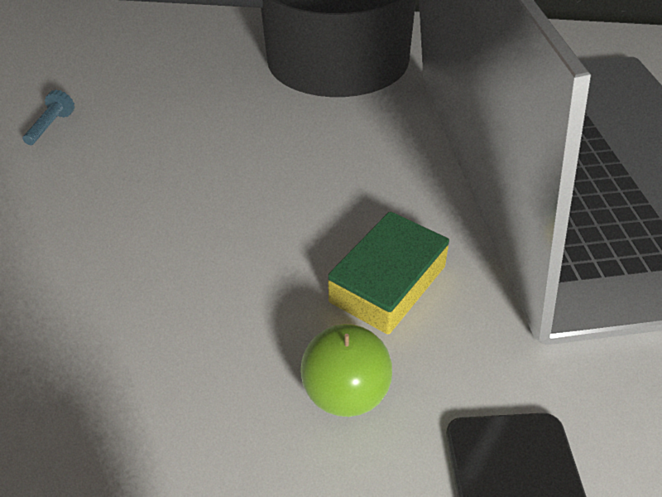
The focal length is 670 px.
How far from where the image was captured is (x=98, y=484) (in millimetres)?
421

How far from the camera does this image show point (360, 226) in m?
0.581

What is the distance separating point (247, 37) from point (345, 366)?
527 millimetres

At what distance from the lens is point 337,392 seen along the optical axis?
0.417 meters

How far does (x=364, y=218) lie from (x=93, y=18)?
1.644 feet

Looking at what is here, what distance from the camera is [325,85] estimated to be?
28.00 inches

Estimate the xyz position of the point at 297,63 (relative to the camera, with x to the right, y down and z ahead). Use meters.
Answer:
(-0.035, -0.195, 0.704)

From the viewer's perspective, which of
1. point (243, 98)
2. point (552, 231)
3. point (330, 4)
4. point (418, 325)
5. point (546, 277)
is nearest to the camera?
point (552, 231)

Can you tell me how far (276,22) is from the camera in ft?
2.256

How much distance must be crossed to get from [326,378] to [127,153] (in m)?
0.355

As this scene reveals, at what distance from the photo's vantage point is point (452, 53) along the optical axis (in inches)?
22.46

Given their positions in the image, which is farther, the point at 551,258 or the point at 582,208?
the point at 582,208

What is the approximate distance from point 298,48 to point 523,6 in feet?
1.155

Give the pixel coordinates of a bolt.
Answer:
(55,109)

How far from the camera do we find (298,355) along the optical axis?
48.7 centimetres

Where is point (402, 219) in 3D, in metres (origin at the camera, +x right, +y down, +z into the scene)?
(0.058, -0.024, 0.539)

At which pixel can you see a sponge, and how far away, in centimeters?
(387, 272), 49.9 centimeters

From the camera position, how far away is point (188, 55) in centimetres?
78.6

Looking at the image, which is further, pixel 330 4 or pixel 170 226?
pixel 330 4
